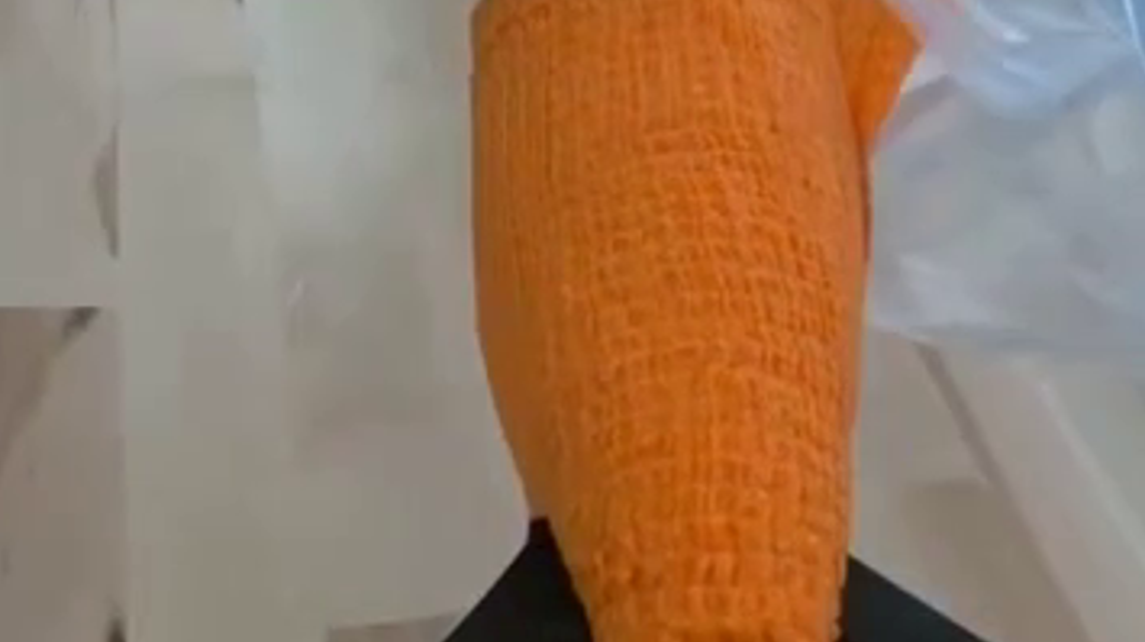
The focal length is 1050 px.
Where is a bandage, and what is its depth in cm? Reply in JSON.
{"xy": [669, 330], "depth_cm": 9.1}
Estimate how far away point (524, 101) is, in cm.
10.9
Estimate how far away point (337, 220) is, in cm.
33.4
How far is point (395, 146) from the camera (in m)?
0.363
